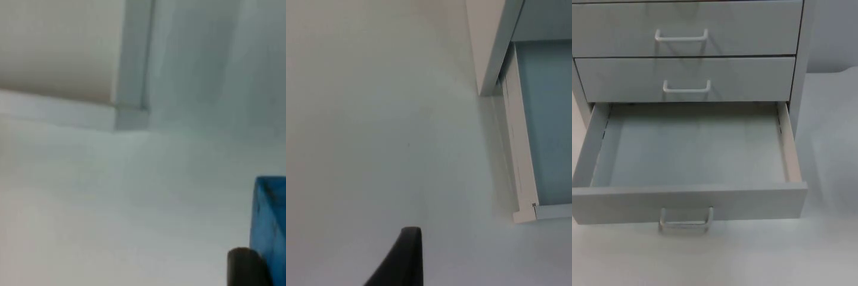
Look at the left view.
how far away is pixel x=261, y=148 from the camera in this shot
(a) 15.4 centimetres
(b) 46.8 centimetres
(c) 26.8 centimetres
(c)
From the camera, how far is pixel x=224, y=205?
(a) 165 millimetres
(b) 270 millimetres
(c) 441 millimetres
(b)
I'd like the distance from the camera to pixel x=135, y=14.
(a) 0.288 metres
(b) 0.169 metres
(a)
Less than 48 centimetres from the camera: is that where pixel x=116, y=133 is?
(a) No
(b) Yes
(b)
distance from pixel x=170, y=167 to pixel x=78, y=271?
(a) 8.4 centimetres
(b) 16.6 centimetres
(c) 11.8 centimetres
(a)
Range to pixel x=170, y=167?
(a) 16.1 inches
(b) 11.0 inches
(b)
